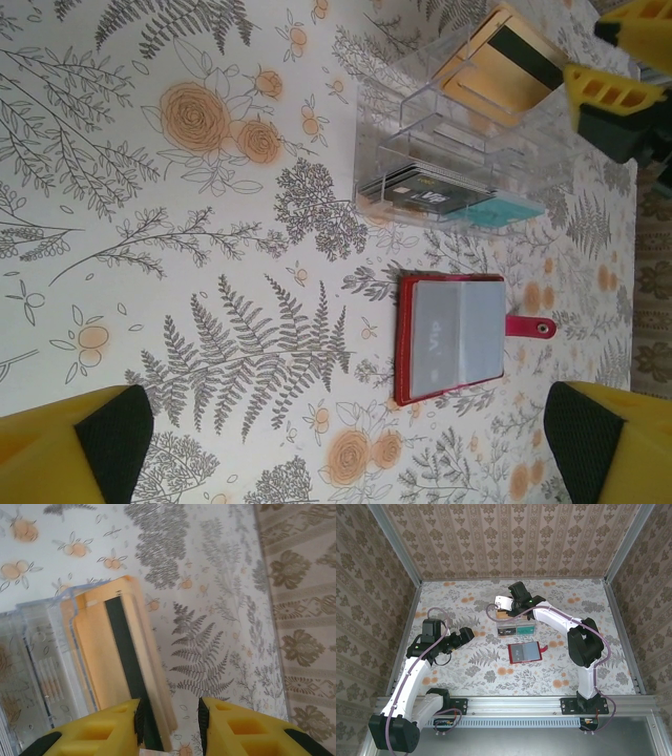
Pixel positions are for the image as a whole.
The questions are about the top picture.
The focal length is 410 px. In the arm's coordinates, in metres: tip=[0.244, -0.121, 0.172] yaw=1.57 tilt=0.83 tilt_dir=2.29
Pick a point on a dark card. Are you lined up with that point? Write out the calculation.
Dark card: at (430, 194)
Spot straight below the gripper: (155, 332)
Error right in the image ≈ 0.182 m
Error up in the image ≈ 0.089 m
Image right, in the arm's axes = (cos(yaw), sin(yaw)) = (cos(1.57), sin(1.57)) = (0.001, 1.000)
Image up, in the arm's axes = (-sin(yaw), cos(yaw)) = (-1.000, 0.001)
Move = error right * image right + error up * image up = 0.182 * (0.001, 1.000) + 0.089 * (-1.000, 0.001) = (-0.089, 0.182) m
Goal = tip + move = (0.244, -0.121) + (-0.089, 0.182) = (0.155, 0.061) m
Length of the move = sqrt((-0.089)^2 + 0.182^2) = 0.203 m
Lined up (within 0.02 m)? 0.203 >= 0.02, so no
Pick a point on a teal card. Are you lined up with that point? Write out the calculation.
Teal card: at (505, 212)
Spot straight below the gripper: (155, 332)
Error right in the image ≈ 0.283 m
Error up in the image ≈ 0.083 m
Image right, in the arm's axes = (cos(yaw), sin(yaw)) = (cos(1.57), sin(1.57)) = (0.001, 1.000)
Image up, in the arm's axes = (-sin(yaw), cos(yaw)) = (-1.000, 0.001)
Move = error right * image right + error up * image up = 0.283 * (0.001, 1.000) + 0.083 * (-1.000, 0.001) = (-0.083, 0.283) m
Goal = tip + move = (0.244, -0.121) + (-0.083, 0.283) = (0.161, 0.162) m
Length of the move = sqrt((-0.083)^2 + 0.283^2) = 0.295 m
Lined up (within 0.02 m)? 0.295 >= 0.02, so no
